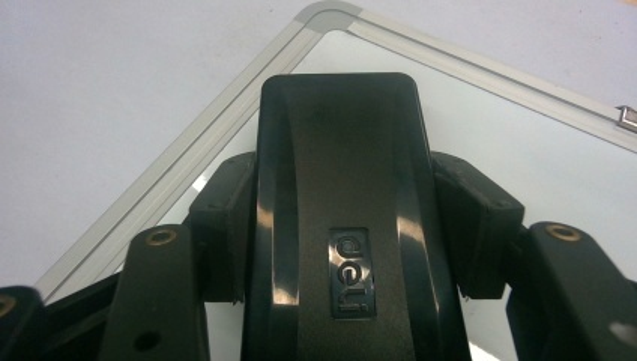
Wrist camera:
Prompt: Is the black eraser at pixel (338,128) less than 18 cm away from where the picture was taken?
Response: Yes

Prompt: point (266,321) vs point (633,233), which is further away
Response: Farther: point (633,233)

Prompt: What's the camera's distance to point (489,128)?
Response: 13.3 cm or so.

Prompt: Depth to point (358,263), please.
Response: Roughly 7.2 cm.

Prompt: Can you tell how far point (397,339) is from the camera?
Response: 6.5 cm.

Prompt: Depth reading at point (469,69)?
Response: Approximately 14.4 cm.

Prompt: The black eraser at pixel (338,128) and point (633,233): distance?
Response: 11.8 cm or so.

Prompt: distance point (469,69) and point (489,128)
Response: I'd say 3.0 cm.

